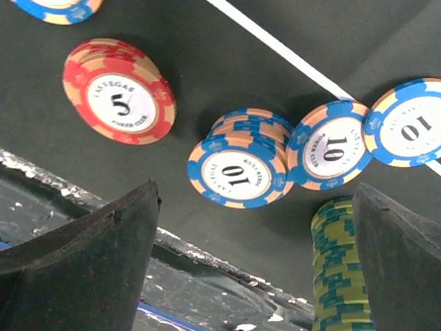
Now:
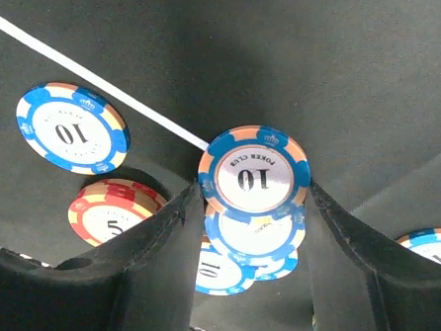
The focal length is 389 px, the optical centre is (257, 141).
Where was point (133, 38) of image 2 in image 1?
out of view
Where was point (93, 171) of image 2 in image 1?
[69, 19]
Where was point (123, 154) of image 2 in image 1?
out of view
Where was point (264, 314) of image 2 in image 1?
[259, 223]
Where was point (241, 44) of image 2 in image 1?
out of view
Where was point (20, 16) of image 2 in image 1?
out of view
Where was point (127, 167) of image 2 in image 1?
[106, 16]
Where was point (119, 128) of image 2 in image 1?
out of view
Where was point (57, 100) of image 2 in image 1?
out of view
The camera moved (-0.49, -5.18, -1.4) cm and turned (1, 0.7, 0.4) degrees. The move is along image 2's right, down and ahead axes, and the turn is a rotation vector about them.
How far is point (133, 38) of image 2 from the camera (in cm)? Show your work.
Same point in image 1: out of view, so can't triangulate
Depth by eye ~ 11.5 cm
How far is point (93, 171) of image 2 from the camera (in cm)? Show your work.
Same point in image 1: (69, 19)
Lens distortion: small
Without the rotation = (69, 19) rotated by (-1, -0.7, -0.4) degrees = (63, 27)
Shift in y = 27 - 171 = -144 px
Pixels from centre = 27 - 141 = -114 px
Depth = (focal length * move down - pixels from centre * move ahead) / shift = (389 * (-5.18) - (-114) * (-1.4)) / (-144) = (-2015.02 - 159.6) / (-144) = -2174.62 / (-144) = 15.1 cm
